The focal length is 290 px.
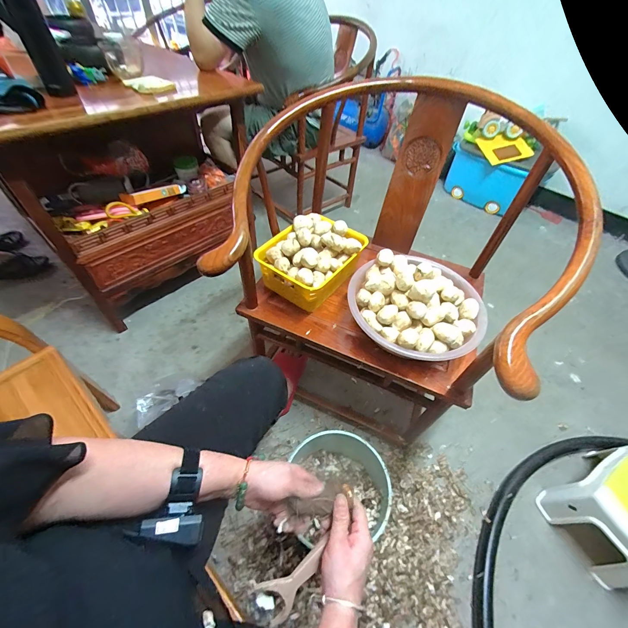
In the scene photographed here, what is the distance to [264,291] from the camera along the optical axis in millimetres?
777

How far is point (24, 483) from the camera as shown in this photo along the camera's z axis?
0.260m

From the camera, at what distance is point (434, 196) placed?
1.850 m

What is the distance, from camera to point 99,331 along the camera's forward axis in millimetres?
1091

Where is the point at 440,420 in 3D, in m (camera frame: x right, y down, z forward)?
(0.427, 0.360, 0.989)

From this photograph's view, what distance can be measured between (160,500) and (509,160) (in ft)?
6.729

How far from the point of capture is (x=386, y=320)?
60.4 centimetres

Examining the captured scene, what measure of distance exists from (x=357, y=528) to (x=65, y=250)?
1.051m

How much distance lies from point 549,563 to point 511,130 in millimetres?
1910

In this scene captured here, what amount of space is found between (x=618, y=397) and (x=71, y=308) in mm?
2128

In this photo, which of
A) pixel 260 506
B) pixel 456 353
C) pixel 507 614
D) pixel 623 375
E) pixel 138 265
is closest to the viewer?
pixel 260 506

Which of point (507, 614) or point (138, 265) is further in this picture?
point (138, 265)

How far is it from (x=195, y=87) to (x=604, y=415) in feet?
5.804

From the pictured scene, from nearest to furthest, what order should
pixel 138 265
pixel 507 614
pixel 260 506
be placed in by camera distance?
pixel 260 506, pixel 507 614, pixel 138 265

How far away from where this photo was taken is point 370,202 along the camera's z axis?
1.978 m

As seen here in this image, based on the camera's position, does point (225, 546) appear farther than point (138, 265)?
No

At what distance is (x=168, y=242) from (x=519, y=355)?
3.582 ft

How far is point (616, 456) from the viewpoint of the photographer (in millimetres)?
791

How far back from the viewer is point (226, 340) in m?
1.131

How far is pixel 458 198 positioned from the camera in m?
1.867

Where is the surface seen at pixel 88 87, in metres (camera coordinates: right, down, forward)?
(-0.638, -0.640, 0.829)

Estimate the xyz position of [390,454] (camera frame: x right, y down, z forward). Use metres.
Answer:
(0.235, 0.433, 0.906)

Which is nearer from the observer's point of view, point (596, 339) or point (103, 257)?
point (103, 257)
